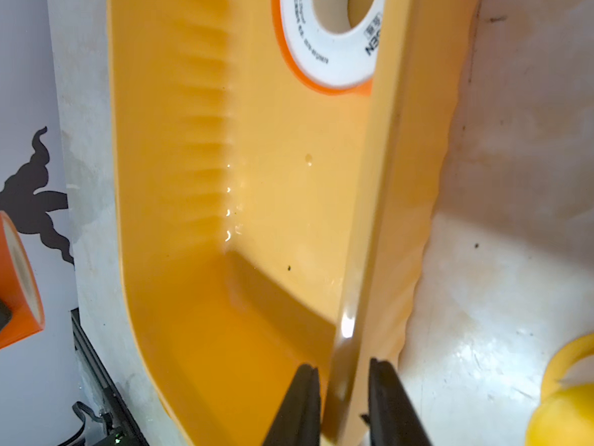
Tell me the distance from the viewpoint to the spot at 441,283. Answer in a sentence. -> Along the camera's viewing axis, the spot at 441,283 is 13.3 cm out.
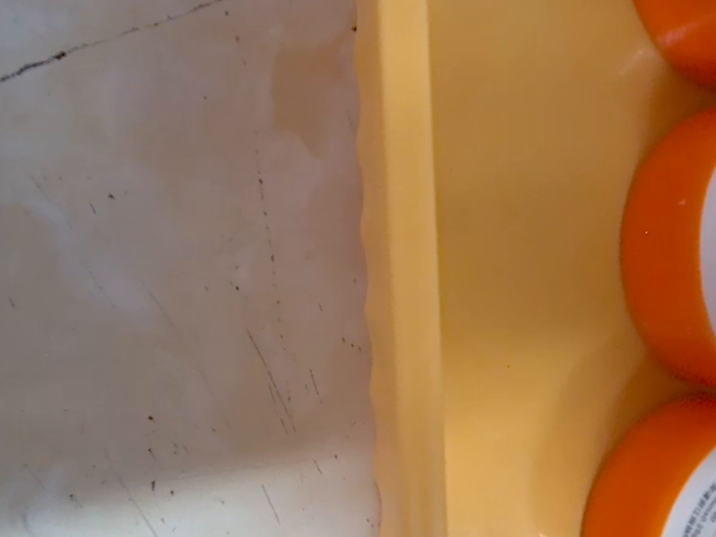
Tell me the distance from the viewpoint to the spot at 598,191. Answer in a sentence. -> Along the camera's viewing axis, the spot at 598,191 is 14.8 cm out.
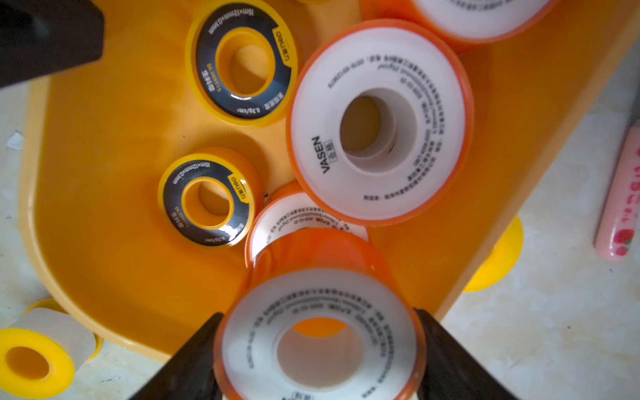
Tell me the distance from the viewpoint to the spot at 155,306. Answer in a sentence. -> Along the camera's viewing axis, the spot at 155,306 is 11.6 cm out.
